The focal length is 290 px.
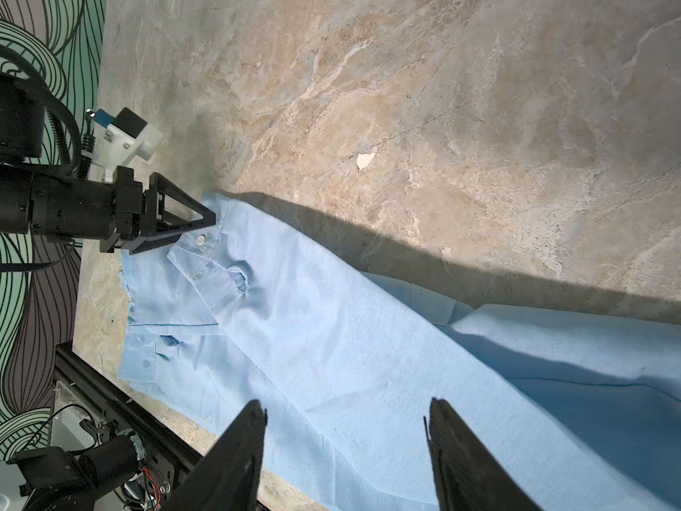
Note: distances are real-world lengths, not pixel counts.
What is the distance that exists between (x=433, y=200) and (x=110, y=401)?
615mm

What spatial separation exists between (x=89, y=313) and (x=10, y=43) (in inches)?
17.03

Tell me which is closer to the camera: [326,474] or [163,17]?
[326,474]

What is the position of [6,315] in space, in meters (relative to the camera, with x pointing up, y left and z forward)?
(-0.102, 0.610, 0.535)

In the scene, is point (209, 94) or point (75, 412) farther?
point (75, 412)

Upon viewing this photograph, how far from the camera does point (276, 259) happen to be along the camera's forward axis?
0.996ft

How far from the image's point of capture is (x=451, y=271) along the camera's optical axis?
25.3 centimetres

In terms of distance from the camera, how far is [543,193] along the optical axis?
0.222 m

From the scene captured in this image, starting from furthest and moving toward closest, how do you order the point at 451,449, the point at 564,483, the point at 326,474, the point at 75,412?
the point at 75,412 → the point at 326,474 → the point at 564,483 → the point at 451,449

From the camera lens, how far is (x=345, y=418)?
0.845 feet

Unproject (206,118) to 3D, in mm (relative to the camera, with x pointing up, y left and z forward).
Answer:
(178, 185, 397)

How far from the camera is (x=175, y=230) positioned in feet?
1.065

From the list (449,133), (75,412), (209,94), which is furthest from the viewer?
(75,412)

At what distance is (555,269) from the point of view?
0.219 m

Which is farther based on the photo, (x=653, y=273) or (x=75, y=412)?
(x=75, y=412)

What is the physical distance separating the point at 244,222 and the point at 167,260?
0.406 ft

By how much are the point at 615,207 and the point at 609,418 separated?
135 mm

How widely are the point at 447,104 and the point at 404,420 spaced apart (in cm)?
25.3

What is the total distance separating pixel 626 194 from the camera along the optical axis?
19.9cm

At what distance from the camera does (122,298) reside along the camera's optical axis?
1.626 feet

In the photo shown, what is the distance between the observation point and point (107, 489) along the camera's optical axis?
0.408 m

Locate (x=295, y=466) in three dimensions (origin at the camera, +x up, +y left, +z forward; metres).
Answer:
(-0.213, 0.048, 0.312)
